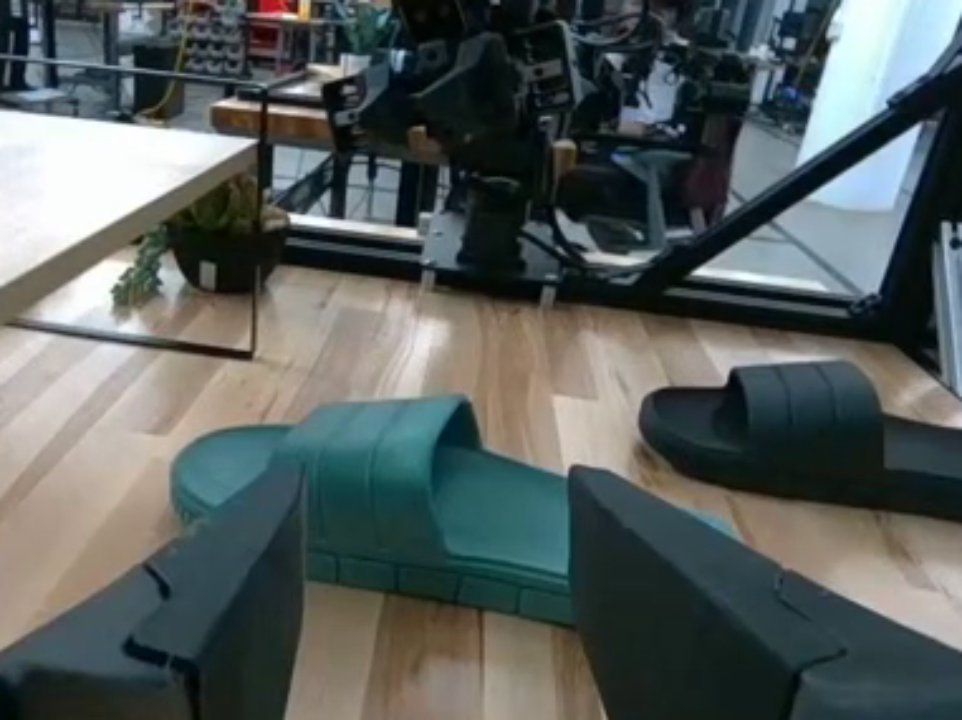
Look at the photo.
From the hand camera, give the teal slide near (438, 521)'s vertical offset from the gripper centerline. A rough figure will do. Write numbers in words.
down by thirteen centimetres
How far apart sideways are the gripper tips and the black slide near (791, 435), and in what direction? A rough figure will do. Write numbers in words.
right by twenty-two centimetres
